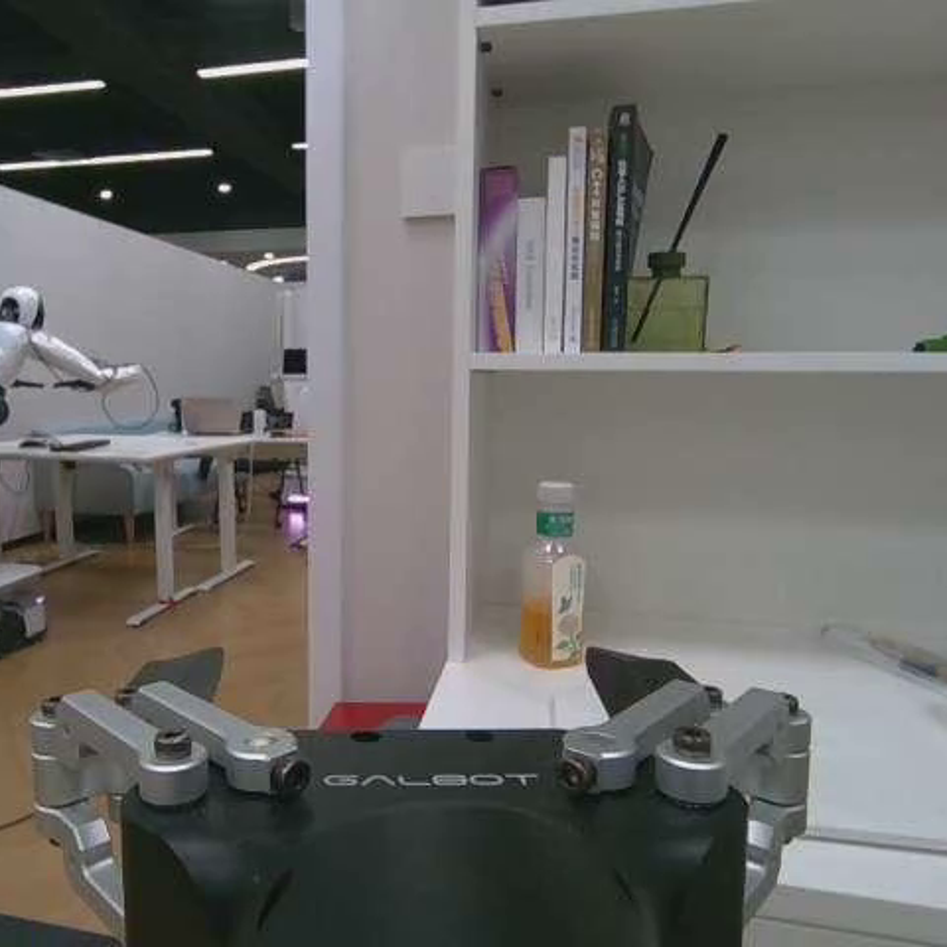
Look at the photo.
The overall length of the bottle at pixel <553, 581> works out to twenty-one centimetres.
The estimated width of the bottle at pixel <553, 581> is seven centimetres.
